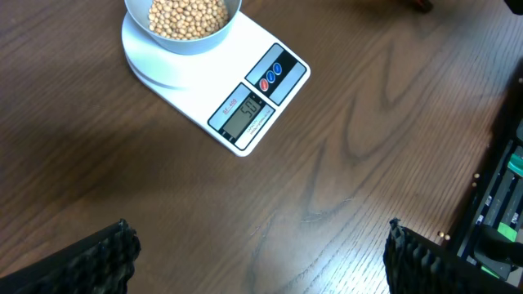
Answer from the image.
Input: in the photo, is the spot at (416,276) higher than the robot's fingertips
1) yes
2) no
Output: 2
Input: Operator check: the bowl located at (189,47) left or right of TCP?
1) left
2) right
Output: 1
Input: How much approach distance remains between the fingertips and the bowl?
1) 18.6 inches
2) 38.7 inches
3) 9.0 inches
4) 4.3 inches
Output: 3
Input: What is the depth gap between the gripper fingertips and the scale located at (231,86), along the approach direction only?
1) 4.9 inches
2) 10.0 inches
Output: 2
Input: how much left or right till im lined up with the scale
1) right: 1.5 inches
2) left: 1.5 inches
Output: 2
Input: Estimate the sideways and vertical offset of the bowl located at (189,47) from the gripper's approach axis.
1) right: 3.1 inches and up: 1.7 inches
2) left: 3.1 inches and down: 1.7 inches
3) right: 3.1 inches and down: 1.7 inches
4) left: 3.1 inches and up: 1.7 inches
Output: 4
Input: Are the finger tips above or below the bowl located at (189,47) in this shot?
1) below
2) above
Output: 1
